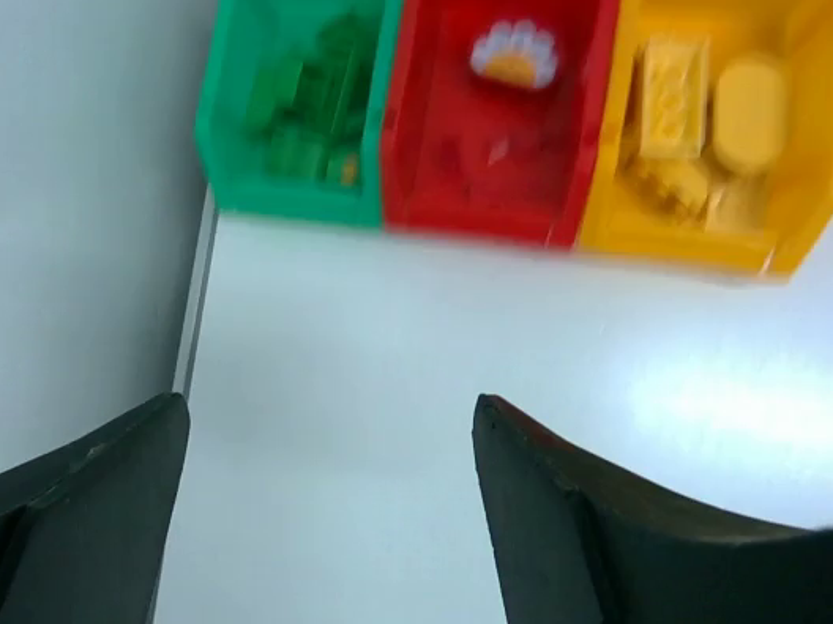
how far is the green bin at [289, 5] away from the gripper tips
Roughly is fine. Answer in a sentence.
The distance from the fingertips to the green bin is 40 cm.
